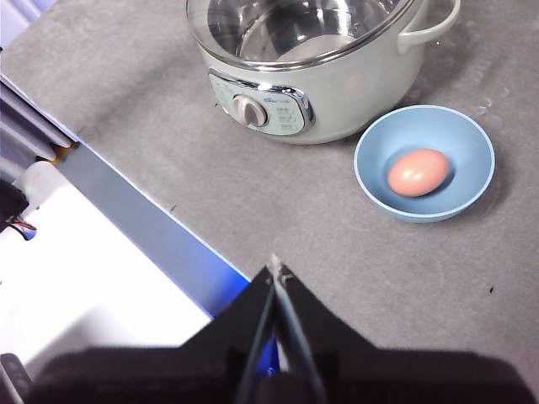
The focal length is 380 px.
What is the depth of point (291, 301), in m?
0.101
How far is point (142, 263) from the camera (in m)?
0.441
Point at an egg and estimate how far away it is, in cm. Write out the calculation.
Position in the image: (418, 172)
Edges: (408, 152), (428, 192)
Apparent size = sqrt((428 - 408)**2 + (192 - 152)**2) = 45 px
Actual size ~ 4.4 cm
Depth = focal length * actual size / apparent size = 380 * 4.4 / 45 = 37.2 cm
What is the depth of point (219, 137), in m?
0.488
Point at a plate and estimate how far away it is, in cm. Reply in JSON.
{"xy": [376, 188], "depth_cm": 38.5}
